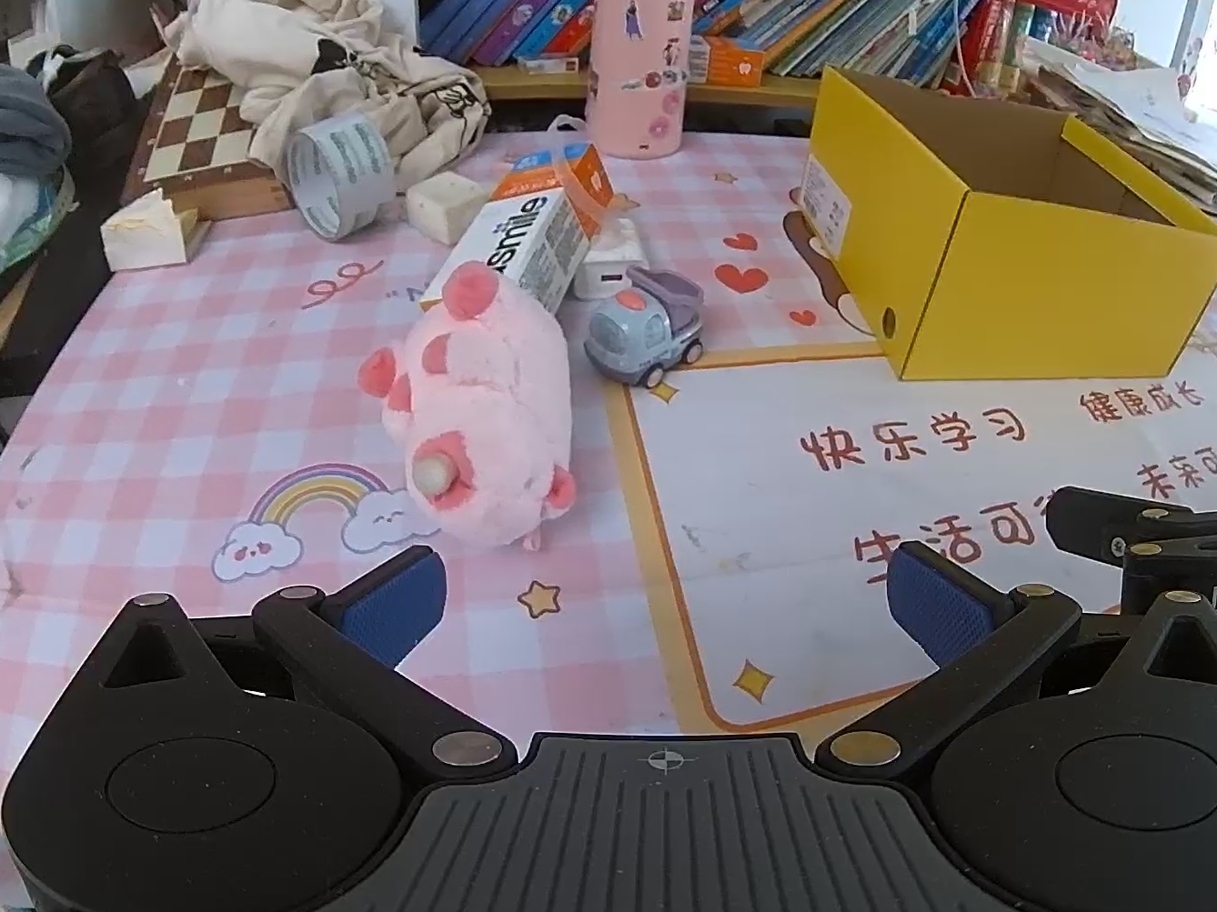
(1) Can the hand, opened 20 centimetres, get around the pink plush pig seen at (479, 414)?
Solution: yep
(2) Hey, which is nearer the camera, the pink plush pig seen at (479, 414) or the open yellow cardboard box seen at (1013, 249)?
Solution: Of the two, the pink plush pig seen at (479, 414) and the open yellow cardboard box seen at (1013, 249), the one nearest the camera is the pink plush pig.
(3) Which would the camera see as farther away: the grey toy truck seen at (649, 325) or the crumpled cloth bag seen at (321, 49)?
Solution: For the grey toy truck seen at (649, 325) versus the crumpled cloth bag seen at (321, 49), the deeper object is the crumpled cloth bag.
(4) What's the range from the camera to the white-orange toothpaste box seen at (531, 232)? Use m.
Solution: The estimated depth of the white-orange toothpaste box seen at (531, 232) from the camera is 0.332 metres.
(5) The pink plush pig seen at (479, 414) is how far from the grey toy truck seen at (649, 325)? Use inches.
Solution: The grey toy truck seen at (649, 325) and the pink plush pig seen at (479, 414) sit about 4.6 inches from each other.
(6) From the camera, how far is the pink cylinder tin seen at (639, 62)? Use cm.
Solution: The estimated depth of the pink cylinder tin seen at (639, 62) from the camera is 50.5 centimetres.
